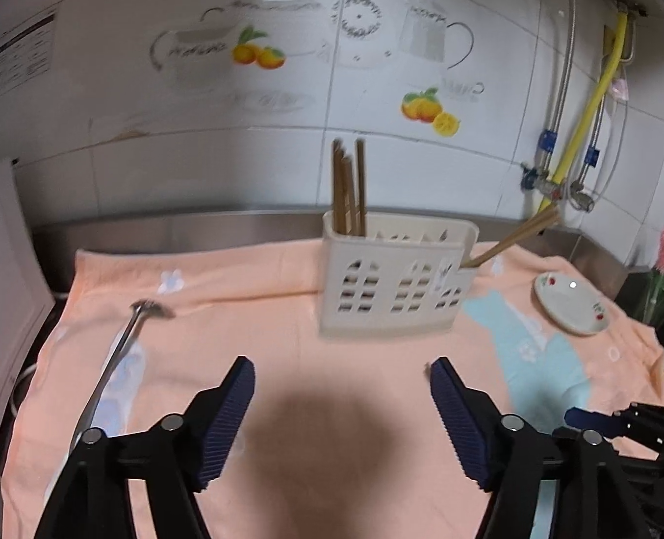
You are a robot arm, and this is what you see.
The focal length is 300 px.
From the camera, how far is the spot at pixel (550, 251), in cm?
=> 55cm
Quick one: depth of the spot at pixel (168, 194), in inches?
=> 14in
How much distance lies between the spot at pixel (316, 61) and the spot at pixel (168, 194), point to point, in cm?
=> 26cm
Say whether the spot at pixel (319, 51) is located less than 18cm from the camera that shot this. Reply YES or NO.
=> NO
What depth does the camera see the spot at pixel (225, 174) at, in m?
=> 0.37m
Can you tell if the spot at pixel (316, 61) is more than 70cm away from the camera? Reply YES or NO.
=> NO
